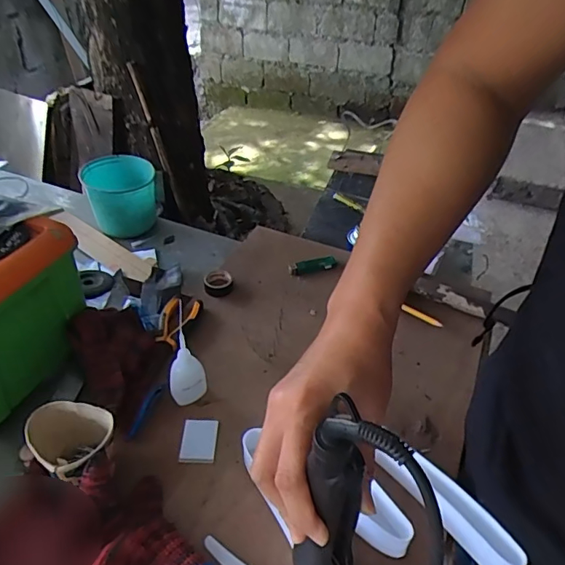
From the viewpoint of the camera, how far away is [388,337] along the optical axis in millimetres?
358

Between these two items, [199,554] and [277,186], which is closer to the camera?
[199,554]

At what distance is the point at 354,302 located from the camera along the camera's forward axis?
0.36 m

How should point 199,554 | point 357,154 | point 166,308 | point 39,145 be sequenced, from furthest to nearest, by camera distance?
point 39,145
point 357,154
point 166,308
point 199,554

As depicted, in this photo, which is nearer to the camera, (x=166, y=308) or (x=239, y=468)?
(x=239, y=468)

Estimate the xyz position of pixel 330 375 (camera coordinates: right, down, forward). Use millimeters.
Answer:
(32, 63, 331)

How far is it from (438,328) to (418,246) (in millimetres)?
350

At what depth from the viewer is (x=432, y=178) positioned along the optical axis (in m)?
0.38

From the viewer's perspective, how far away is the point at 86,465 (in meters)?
0.44

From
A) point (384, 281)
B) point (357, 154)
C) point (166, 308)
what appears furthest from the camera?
point (357, 154)

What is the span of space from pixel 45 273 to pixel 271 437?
36.0 cm

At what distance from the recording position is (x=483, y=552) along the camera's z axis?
460 millimetres

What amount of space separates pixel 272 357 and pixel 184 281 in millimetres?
217

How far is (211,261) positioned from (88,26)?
1.07 m

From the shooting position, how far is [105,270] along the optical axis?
2.659 feet

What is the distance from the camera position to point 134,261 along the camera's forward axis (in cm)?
82.0

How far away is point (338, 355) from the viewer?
342 millimetres

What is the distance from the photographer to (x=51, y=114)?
1601 mm

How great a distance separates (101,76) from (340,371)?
151.2 cm

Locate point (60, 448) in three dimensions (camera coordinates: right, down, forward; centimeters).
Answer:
(-23.1, 17.2, 50.8)

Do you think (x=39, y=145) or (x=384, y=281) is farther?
(x=39, y=145)

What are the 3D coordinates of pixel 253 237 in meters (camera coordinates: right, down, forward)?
(-0.051, -0.080, 0.870)

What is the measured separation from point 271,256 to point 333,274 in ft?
0.38
